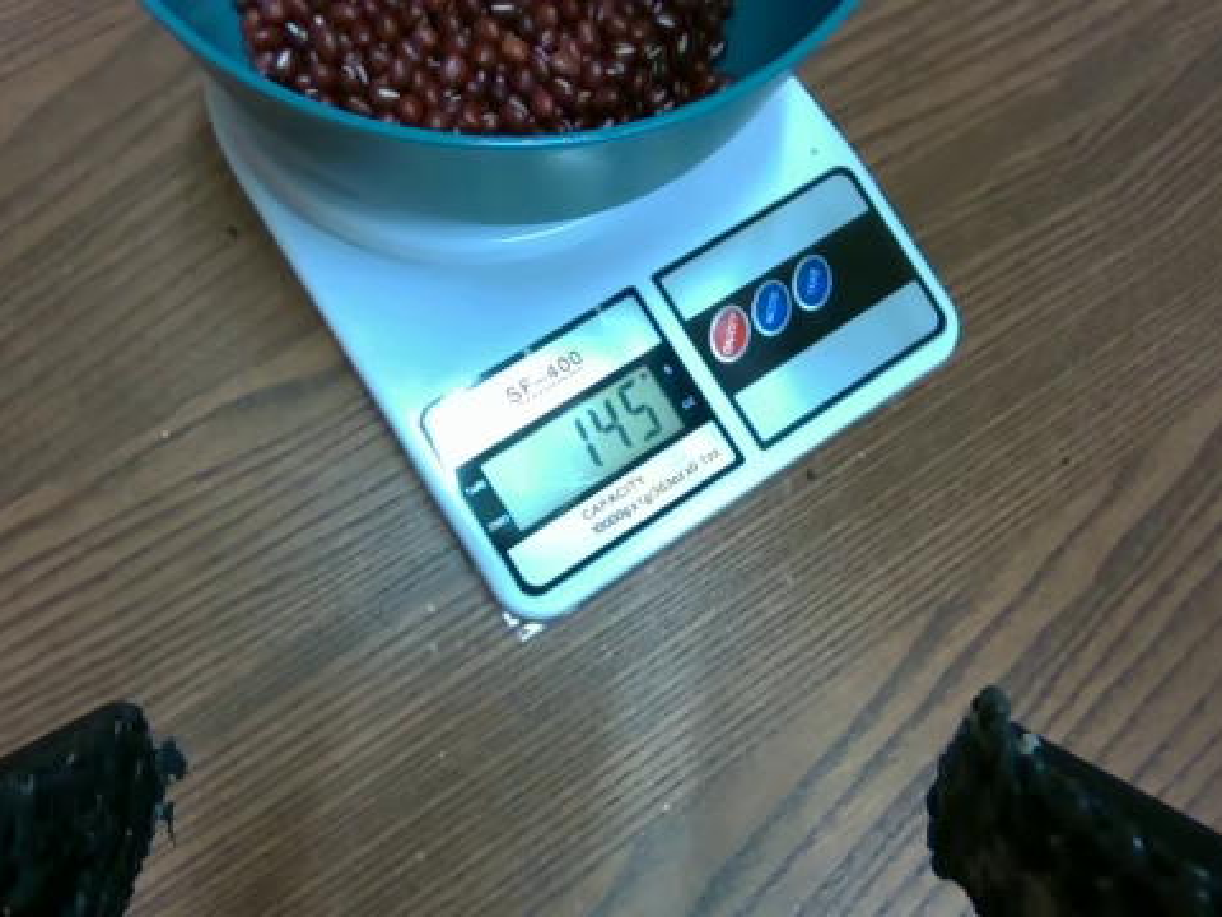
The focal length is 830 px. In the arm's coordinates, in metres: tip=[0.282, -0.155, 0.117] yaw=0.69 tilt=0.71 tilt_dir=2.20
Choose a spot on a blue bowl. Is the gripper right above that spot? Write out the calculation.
Blue bowl: pixel (464, 177)
Spot straight below the gripper: (534, 709)
Error right in the image ≈ -0.017 m
Error up in the image ≈ 0.099 m
Image right, in the arm's axes = (cos(yaw), sin(yaw)) = (cos(0.69), sin(0.69)) = (0.771, 0.637)
Image up, in the arm's axes = (-sin(yaw), cos(yaw)) = (-0.637, 0.771)
Move = error right × image right + error up × image up = -0.017 × (0.771, 0.637) + 0.099 × (-0.637, 0.771) = (-0.076, 0.066) m
Target = tip + move = (0.282, -0.155) + (-0.076, 0.066) = (0.206, -0.089) m
Length of the move = √((-0.076)² + 0.066²) = 0.101 m
Lined up (within 0.02 m)? 0.101 ≥ 0.02, so no
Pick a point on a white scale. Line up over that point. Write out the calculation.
White scale: pixel (609, 357)
Spot straight below the gripper: (534, 709)
Error right in the image ≈ 0.018 m
Error up in the image ≈ 0.090 m
Image right, in the arm's axes = (cos(yaw), sin(yaw)) = (cos(0.69), sin(0.69)) = (0.771, 0.637)
Image up, in the arm's axes = (-sin(yaw), cos(yaw)) = (-0.637, 0.771)
Move = error right × image right + error up × image up = 0.018 × (0.771, 0.637) + 0.090 × (-0.637, 0.771) = (-0.043, 0.081) m
Target = tip + move = (0.282, -0.155) + (-0.043, 0.081) = (0.239, -0.074) m
Length of the move = √((-0.043)² + 0.081²) = 0.092 m
Lined up to begin with (within 0.02 m)? 0.092 ≥ 0.02, so no
